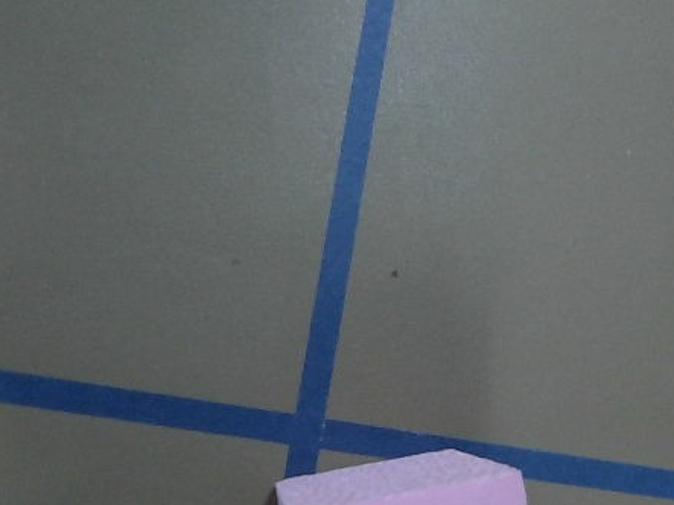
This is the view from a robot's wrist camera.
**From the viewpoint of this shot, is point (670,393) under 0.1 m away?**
no

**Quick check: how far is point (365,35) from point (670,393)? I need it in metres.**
Looks like 0.169 m.

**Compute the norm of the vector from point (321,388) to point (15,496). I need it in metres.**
roughly 0.101 m

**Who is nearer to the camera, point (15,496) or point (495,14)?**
Point (15,496) is the nearer one.

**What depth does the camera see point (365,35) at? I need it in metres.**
Roughly 0.256 m from the viewpoint.

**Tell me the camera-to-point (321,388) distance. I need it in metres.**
Around 0.233 m.

